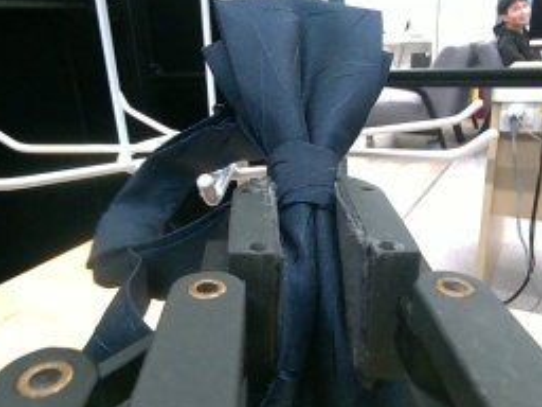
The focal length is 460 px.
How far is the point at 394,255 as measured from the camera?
0.08 metres

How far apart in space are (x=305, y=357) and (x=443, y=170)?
9.841 ft

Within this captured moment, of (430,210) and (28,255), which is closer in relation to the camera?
(28,255)

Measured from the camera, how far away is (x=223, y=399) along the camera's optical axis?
0.170 feet

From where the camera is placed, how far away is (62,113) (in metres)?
1.31

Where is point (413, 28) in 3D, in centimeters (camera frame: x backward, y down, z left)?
(-395.7, -151.7, -123.8)

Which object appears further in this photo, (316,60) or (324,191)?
(316,60)

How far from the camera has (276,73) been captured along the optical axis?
5.08 inches

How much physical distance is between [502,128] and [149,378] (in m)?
1.42

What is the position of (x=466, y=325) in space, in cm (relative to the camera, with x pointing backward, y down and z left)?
(-6.4, 1.7, -2.7)

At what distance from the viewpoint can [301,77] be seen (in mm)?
134

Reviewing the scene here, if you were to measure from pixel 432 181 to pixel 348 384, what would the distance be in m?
2.77

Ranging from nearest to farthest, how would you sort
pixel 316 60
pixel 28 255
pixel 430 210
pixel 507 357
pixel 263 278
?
1. pixel 507 357
2. pixel 263 278
3. pixel 316 60
4. pixel 28 255
5. pixel 430 210

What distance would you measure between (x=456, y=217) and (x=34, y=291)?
2043 mm

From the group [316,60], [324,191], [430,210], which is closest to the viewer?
[324,191]

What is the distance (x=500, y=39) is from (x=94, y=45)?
2.77 m

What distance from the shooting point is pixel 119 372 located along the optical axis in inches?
2.68

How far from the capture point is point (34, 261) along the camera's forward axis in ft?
4.35

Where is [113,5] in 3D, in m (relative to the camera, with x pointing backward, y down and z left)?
(-1.328, -0.581, 0.462)

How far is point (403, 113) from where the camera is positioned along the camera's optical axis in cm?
306.5

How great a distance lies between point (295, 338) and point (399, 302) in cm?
2.2

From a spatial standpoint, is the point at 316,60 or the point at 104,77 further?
the point at 104,77

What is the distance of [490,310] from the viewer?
67mm
